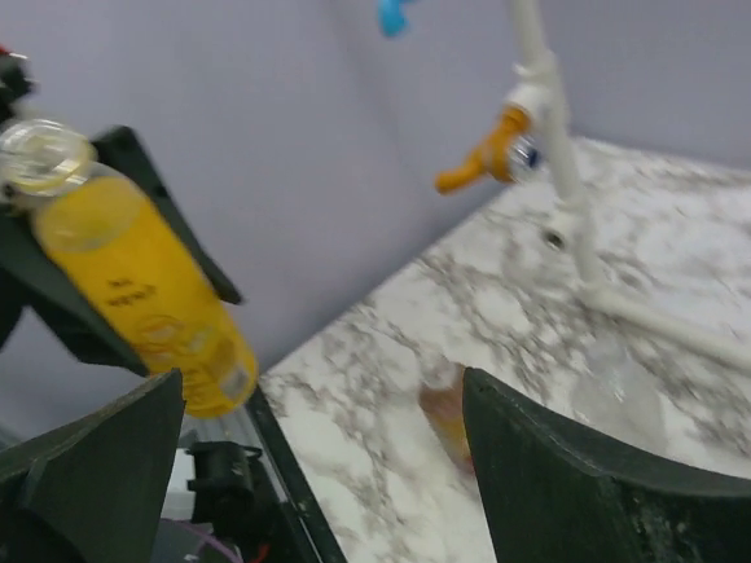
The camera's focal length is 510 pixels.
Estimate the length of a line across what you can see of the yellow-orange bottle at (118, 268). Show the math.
True size ≈ 4.9 cm
Edges: (86, 297), (167, 226)
Apparent size = √((167 − 86)² + (297 − 226)²) = 108 px
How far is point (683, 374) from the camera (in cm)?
53.1
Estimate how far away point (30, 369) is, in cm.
72.2
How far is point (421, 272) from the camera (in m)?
0.84
